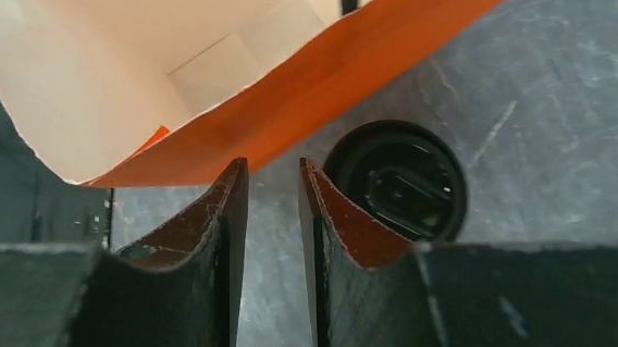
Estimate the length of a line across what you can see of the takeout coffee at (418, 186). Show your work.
Real span ≈ 8.1 cm
Edges: (347, 134), (463, 219)
Span in the image = sqrt((463 - 347)^2 + (219 - 134)^2) = 144 px
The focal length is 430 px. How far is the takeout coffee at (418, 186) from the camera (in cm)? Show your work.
Distance = focal length * real span / span in the image = 430 * 8.1 / 144 = 24.2 cm
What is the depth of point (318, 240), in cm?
10.1
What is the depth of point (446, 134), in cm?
34.9
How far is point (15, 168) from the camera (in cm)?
35.2
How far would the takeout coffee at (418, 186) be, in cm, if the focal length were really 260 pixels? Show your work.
Distance = focal length * real span / span in the image = 260 * 8.1 / 144 = 14.6 cm
